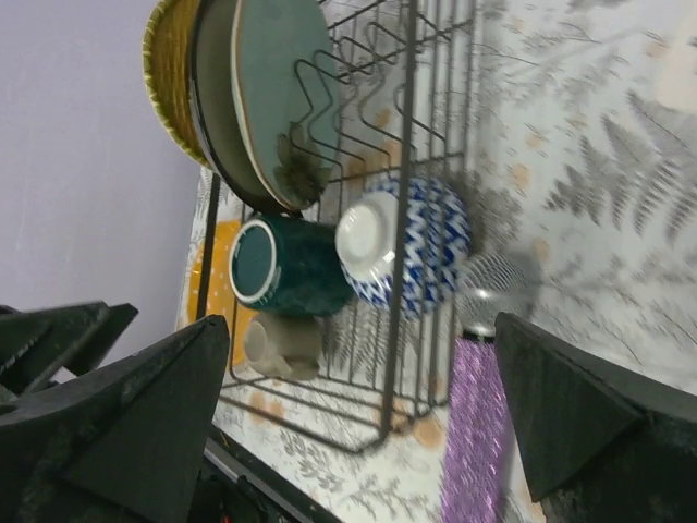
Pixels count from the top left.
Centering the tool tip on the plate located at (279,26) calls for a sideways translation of 2.7 inches to the left.
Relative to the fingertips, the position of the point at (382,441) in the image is lower.
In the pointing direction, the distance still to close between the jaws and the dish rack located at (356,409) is 3.9 inches.
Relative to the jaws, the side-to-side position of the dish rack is 0.2 inches to the left.
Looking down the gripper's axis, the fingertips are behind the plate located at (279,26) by 12.3 inches.
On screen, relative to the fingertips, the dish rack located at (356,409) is lower.
